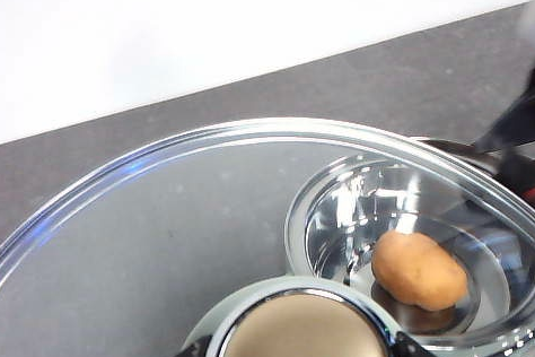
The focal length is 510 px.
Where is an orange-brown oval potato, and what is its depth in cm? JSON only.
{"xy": [421, 275], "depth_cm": 46.8}
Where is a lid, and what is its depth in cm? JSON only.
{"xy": [95, 292], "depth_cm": 53.9}
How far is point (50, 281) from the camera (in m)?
0.532
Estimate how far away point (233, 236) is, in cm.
55.3
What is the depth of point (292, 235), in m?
0.466
